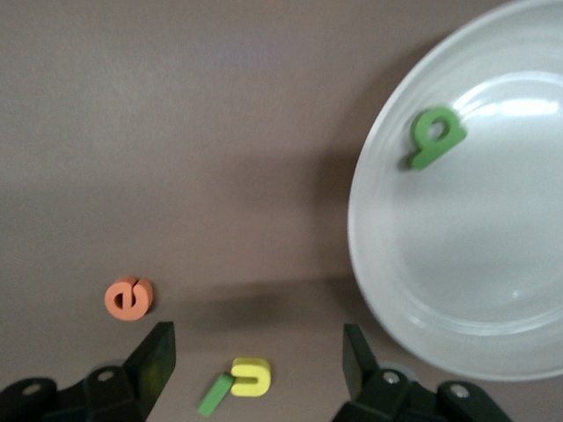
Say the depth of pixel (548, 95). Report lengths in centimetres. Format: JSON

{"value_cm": 17.7}

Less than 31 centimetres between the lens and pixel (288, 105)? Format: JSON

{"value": true}

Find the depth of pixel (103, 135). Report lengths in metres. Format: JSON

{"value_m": 0.183}

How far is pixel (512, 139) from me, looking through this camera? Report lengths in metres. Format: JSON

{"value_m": 0.183}

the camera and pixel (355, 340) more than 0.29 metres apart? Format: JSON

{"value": false}

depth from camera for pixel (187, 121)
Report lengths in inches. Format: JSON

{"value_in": 7.2}

